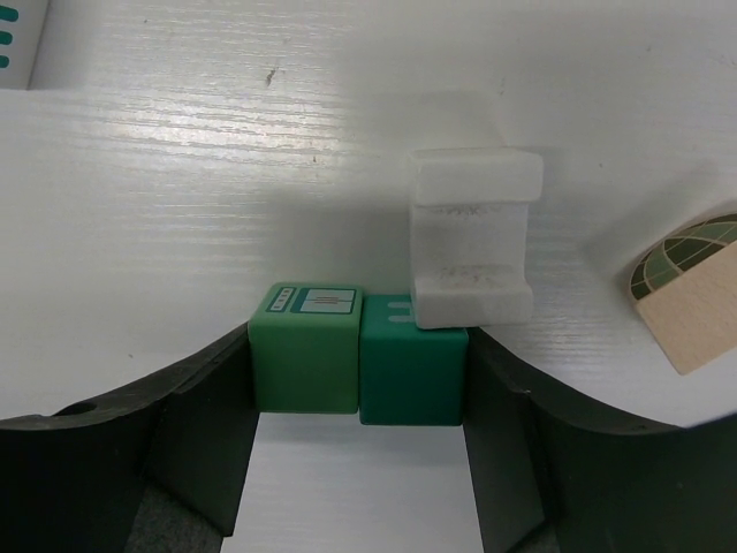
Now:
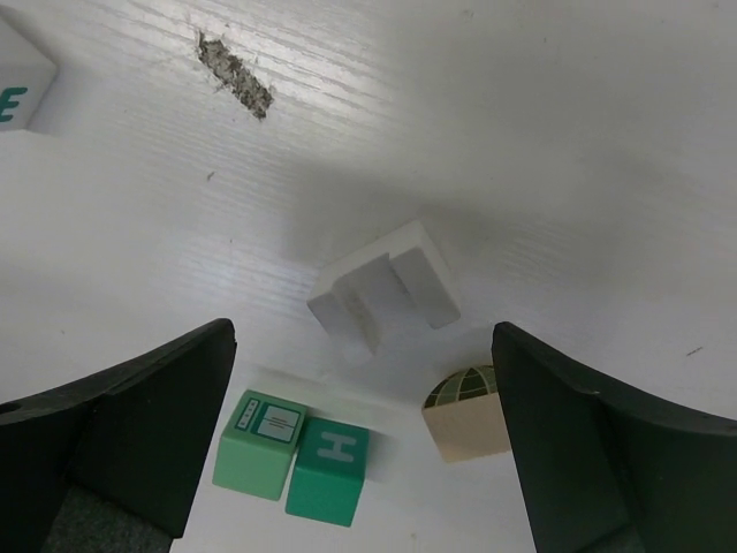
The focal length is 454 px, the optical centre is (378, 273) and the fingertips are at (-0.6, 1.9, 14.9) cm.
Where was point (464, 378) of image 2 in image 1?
[667, 249]
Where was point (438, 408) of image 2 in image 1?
[657, 293]
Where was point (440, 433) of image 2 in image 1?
[666, 330]
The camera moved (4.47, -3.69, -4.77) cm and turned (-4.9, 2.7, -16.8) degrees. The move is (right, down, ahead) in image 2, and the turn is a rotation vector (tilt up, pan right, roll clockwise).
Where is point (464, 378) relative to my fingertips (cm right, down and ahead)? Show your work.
In image 1: (667, 249)
Lens distortion: small
With the camera's turn undone = (667, 249) rotated by (4.9, -2.7, 16.8) degrees = (638, 291)
Disparity in x = 638 − 464 = 174 px
Pixels from centre = 638 − 378 = 260 px
Depth = (focal length × move right − pixels from centre × move ahead) / disparity = (454 × 4.47 − 260 × (-4.77)) / 174 = (2029.38 − (-1240.2)) / 174 = 3269.58 / 174 = 18.8 cm
Right of the camera = (x − centre x) × depth / focal length = (464 − 378) × 18.8 / 454 = 3.6 cm
Down from the camera = (y − centre y) × depth / focal length = (378 − 273) × 18.8 / 454 = 4.3 cm
From the fingertips = (right, down, depth) − fingertips = (3.6, 4.3, 18.8) − (-0.6, 1.9, 14.9) = (4.2, 2.4, 3.9) cm
Between the fingers? no
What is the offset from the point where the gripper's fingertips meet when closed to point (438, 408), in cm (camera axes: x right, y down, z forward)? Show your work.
In image 1: (657, 293)
Lens distortion: small
With the camera's turn undone = (657, 293) rotated by (4.9, -2.7, 16.8) degrees = (615, 329)
Disparity in x = 615 − 438 = 177 px
Pixels from centre = 615 − 378 = 237 px
Depth = (focal length × move right − pixels from centre × move ahead) / disparity = (454 × 4.47 − 237 × (-4.77)) / 177 = (2029.38 − (-1130.49)) / 177 = 3159.87 / 177 = 17.9 cm
Right of the camera = (x − centre x) × depth / focal length = (438 − 378) × 17.9 / 454 = 2.4 cm
Down from the camera = (y − centre y) × depth / focal length = (408 − 273) × 17.9 / 454 = 5.3 cm
From the fingertips = (right, down, depth) − fingertips = (2.4, 5.3, 17.9) − (-0.6, 1.9, 14.9) = (3.0, 3.4, 3.0) cm
Between the fingers? no
